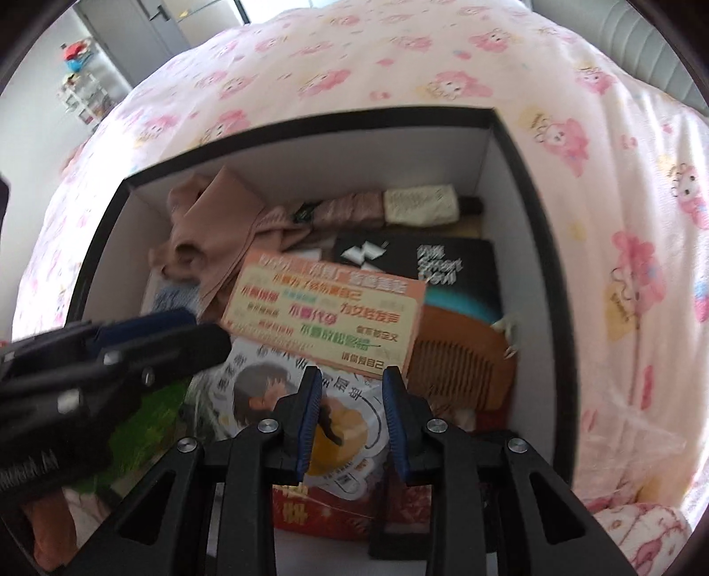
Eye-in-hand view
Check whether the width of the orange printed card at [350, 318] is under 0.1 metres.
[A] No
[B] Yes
[B] Yes
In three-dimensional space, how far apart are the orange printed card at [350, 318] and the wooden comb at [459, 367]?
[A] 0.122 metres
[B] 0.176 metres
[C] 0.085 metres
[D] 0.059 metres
[D] 0.059 metres
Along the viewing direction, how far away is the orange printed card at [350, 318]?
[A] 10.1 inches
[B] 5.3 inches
[B] 5.3 inches
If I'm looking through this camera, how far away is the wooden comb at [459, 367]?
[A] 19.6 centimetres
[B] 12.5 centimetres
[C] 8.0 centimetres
[B] 12.5 centimetres
